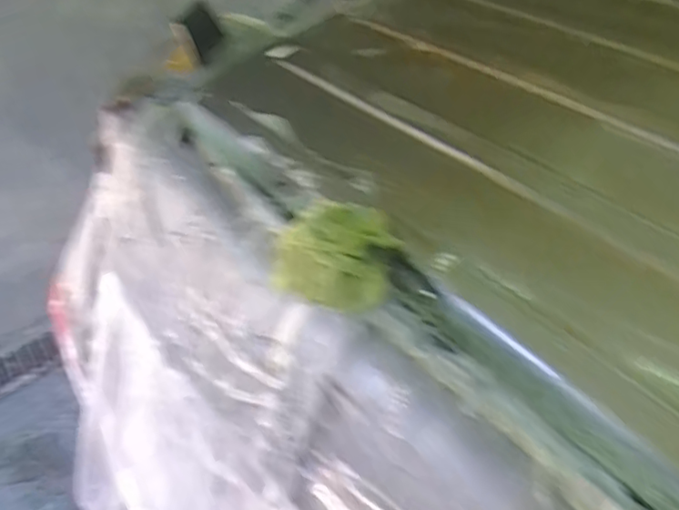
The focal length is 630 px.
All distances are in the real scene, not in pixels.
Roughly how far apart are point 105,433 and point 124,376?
0.144 metres

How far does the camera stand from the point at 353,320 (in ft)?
1.892

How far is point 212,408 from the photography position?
0.764 m

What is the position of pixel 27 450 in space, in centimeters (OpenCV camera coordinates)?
(-111.9, 70.1, 225.6)

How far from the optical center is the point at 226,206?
737 millimetres

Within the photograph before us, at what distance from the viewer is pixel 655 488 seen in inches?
17.60

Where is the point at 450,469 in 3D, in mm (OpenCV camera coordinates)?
(86, 166, 487)

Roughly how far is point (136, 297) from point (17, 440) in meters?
1.773

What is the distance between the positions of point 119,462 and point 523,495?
76.9 centimetres

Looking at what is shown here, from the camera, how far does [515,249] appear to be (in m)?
0.672

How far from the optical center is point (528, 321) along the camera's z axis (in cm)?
53.4

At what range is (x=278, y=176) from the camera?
2.475 feet

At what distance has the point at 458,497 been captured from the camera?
0.482m

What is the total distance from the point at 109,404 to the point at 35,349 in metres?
1.803

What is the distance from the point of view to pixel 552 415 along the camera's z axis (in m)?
0.485

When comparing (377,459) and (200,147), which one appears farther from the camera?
(200,147)

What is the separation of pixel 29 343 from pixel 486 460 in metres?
2.595

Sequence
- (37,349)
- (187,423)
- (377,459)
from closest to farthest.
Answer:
(377,459) → (187,423) → (37,349)

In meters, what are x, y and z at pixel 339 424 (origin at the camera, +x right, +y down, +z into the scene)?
(0.000, 0.155, 0.575)

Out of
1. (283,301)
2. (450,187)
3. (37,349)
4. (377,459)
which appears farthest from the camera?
(37,349)

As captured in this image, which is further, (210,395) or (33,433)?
(33,433)

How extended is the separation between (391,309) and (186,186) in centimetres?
36.9

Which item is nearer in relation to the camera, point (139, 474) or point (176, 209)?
point (176, 209)
